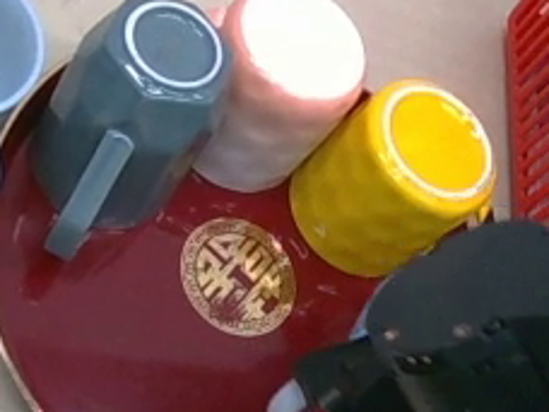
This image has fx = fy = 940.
From the viewpoint of someone looking back toward the camera, is the red plate at 148,350 on their left or right? right
If the yellow cup at 400,174 slid into the dark grey mug at 138,102, which way would the dark grey mug at 138,102 get knocked from the camera's view, right or left? left
Poking the yellow cup at 400,174 so it drifts away from the dark grey mug at 138,102: right or left side, as the camera sees it? left
If something struck the red plate at 148,350 on its left as seen in the photo, would the red plate at 148,350 move toward the edge or the middle of the frame? the middle
